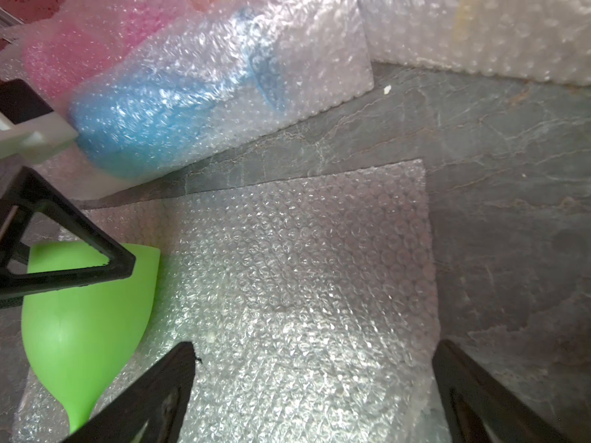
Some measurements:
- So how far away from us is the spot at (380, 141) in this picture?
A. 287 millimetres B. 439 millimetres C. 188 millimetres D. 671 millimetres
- C. 188 millimetres
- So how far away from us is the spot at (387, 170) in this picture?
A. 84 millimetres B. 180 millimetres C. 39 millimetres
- B. 180 millimetres
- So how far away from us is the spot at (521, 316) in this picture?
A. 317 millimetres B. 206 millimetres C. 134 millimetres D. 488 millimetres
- C. 134 millimetres
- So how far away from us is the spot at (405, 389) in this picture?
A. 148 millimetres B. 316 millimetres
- A. 148 millimetres
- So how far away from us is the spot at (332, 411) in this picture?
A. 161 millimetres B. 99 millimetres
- A. 161 millimetres
